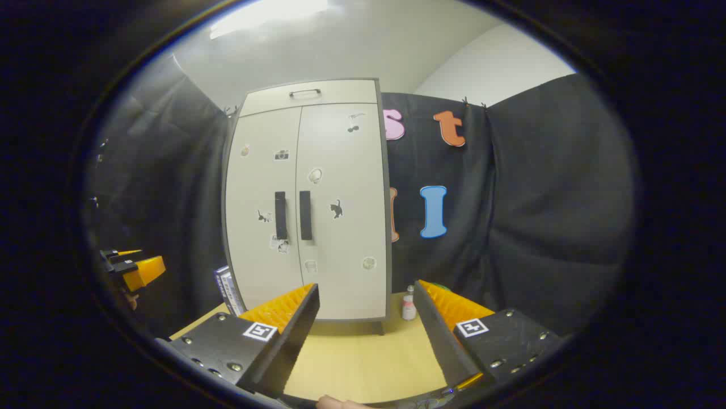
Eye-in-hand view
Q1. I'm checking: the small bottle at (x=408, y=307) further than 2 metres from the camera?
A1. No.

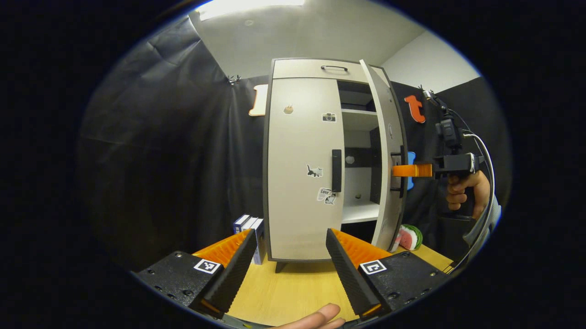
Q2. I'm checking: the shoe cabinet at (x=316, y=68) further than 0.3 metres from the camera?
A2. Yes.

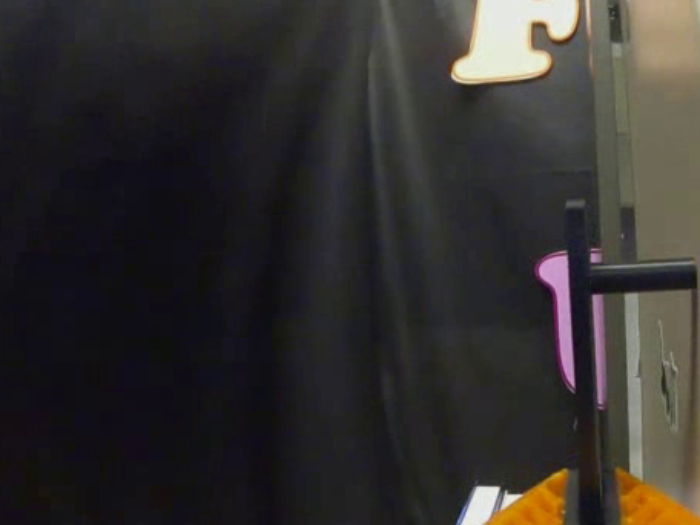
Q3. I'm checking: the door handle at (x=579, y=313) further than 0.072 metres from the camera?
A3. Yes.

